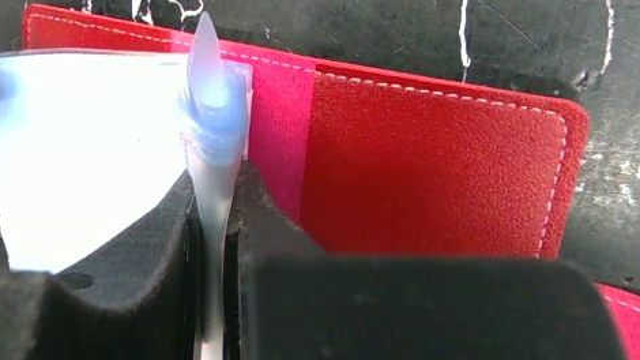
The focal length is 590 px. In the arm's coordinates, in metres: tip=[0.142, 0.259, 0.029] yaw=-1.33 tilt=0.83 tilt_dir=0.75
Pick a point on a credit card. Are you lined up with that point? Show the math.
Credit card: pixel (87, 139)
Where the gripper would land if lowered vertically: (250, 158)
Error right in the image: about -0.039 m
Error up in the image: about 0.005 m
Image right, in the arm's axes = (cos(yaw), sin(yaw)) = (cos(-1.33), sin(-1.33)) = (0.238, -0.971)
Image up, in the arm's axes = (-sin(yaw), cos(yaw)) = (0.971, 0.238)
Move = error right * image right + error up * image up = -0.039 * (0.238, -0.971) + 0.005 * (0.971, 0.238) = (-0.004, 0.039) m
Target = tip + move = (0.142, 0.259) + (-0.004, 0.039) = (0.138, 0.298) m
Length of the move = sqrt((-0.004)^2 + 0.039^2) = 0.039 m
Lined up (within 0.02 m)? 0.039 >= 0.02, so no
